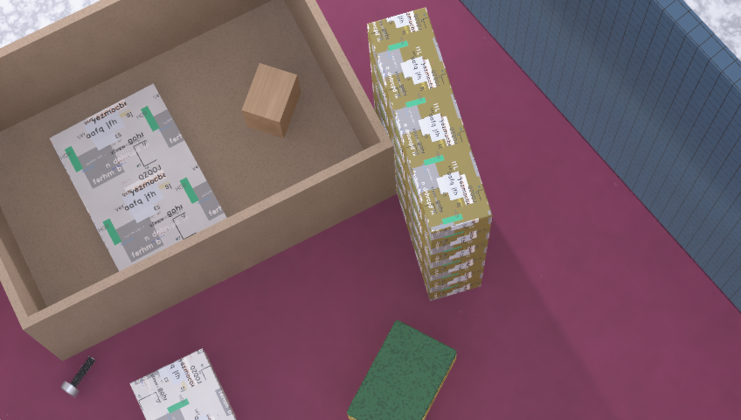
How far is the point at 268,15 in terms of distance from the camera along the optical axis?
1.74 metres

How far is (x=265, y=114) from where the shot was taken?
165.6cm

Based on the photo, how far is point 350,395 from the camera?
64.49 inches

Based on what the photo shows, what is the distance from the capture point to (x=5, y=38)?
2591mm

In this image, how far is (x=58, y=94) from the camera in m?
1.70

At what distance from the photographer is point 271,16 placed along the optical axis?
68.57 inches

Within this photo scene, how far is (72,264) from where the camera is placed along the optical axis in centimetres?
167.8

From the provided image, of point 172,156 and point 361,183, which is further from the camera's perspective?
point 172,156

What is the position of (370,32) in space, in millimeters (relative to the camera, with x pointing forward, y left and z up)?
(1433, 0, 155)

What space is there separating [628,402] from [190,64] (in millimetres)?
574

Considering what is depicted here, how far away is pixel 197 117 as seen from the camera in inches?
67.52

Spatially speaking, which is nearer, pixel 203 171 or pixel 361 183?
pixel 361 183

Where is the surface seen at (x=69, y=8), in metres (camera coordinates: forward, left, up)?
(2.601, 0.479, 0.320)

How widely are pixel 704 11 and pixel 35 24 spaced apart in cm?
105.7

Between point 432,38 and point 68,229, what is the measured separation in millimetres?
479

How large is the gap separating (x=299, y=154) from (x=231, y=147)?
0.07 m

